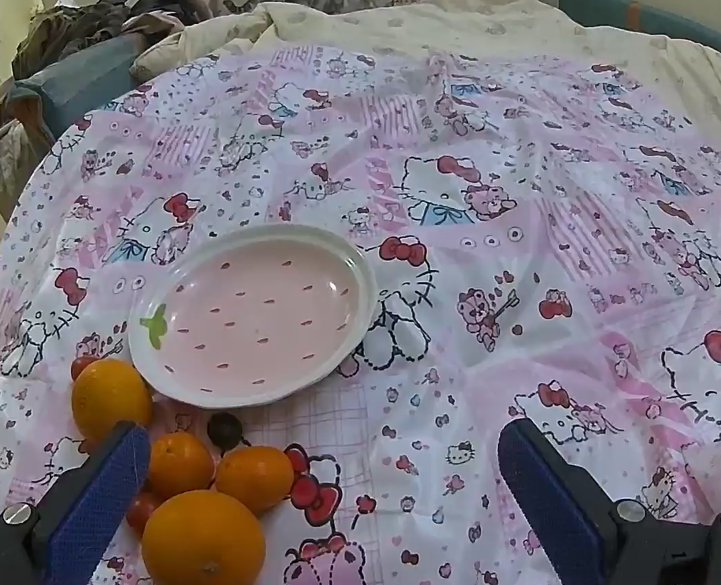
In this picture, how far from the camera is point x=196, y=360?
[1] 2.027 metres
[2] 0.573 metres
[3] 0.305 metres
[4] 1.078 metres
3

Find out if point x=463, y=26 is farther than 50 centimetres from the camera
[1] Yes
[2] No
1

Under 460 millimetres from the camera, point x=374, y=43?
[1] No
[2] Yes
1

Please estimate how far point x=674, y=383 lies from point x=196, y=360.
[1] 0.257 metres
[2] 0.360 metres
2

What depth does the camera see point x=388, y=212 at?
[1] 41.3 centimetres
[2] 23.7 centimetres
1

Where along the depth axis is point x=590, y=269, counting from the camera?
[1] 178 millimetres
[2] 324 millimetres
2

